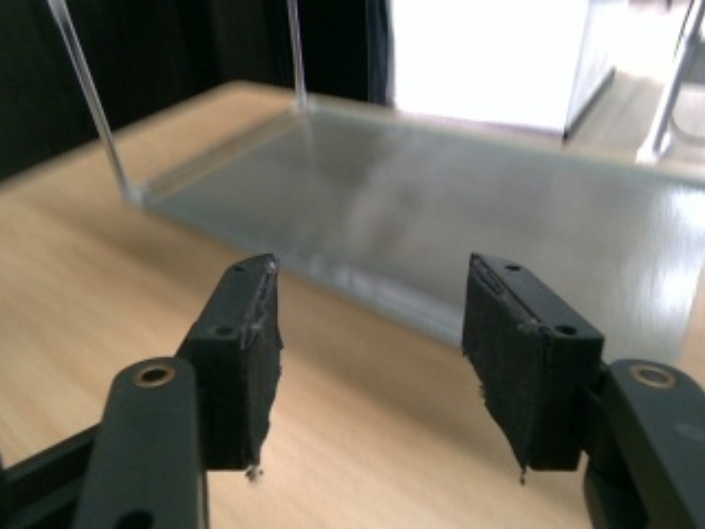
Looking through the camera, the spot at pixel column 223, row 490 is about twenty-three centimetres away.
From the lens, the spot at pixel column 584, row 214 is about thirty-eight centimetres away.
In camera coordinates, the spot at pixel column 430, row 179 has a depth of forty-four centimetres.
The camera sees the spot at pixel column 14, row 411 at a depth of twenty-seven centimetres.
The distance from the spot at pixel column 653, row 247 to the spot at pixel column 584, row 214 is five centimetres.
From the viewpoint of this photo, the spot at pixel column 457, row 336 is twenty-nine centimetres away.
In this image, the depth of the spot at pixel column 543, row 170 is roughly forty-three centimetres.
